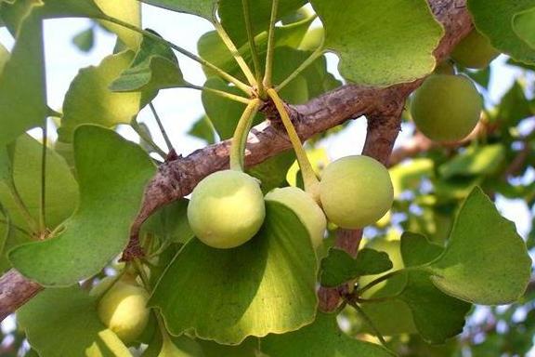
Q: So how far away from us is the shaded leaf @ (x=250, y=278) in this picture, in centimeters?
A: 43.2 cm
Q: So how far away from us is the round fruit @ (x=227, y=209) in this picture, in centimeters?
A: 40.6 cm
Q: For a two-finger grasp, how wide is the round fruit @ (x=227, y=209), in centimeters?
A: 2.5 cm
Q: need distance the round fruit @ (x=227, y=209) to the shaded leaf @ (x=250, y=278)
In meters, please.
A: 0.035 m
